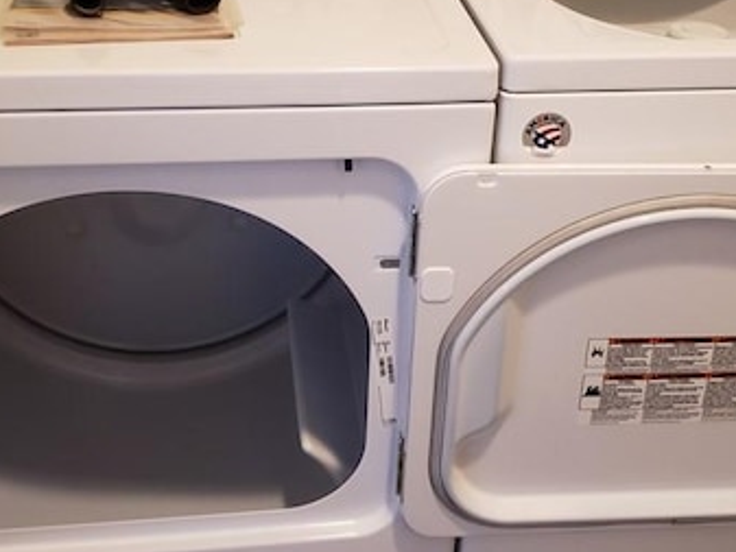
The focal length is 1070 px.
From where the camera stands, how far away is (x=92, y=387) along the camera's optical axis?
143 centimetres

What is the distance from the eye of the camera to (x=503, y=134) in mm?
945

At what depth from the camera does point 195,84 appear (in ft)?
2.89

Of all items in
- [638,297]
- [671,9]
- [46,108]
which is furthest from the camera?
[671,9]

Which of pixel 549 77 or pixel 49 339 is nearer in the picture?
pixel 549 77

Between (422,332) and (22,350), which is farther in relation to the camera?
(22,350)

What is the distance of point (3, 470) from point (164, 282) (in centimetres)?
32

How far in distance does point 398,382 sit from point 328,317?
38 centimetres

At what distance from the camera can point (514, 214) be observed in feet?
3.14

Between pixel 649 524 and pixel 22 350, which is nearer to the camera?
pixel 649 524

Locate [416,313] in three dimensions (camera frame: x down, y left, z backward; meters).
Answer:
(0.03, -0.05, -1.01)

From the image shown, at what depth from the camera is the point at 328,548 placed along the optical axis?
1172mm

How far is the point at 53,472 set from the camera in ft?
4.28

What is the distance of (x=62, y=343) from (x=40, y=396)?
0.08 m

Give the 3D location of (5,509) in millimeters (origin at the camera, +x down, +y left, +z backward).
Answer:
(260, 407, -1229)

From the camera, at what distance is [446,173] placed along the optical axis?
36.8 inches

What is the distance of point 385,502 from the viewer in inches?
45.9

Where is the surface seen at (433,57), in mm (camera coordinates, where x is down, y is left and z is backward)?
(-188, -57, -911)

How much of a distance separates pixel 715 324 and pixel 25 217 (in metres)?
0.86

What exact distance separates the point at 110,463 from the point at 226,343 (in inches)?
9.3

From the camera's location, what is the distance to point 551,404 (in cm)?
110

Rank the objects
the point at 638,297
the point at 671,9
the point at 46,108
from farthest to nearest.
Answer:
the point at 671,9, the point at 638,297, the point at 46,108

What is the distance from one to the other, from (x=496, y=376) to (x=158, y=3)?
487 mm
